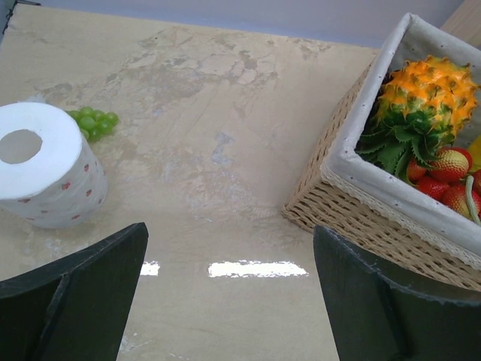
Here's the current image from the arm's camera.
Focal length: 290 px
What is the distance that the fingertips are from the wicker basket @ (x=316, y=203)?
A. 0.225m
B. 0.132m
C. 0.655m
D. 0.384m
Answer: A.
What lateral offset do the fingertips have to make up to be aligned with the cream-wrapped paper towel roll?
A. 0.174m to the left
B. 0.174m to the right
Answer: A.
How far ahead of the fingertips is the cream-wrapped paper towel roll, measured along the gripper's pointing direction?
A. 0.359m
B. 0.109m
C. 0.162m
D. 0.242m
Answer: B.
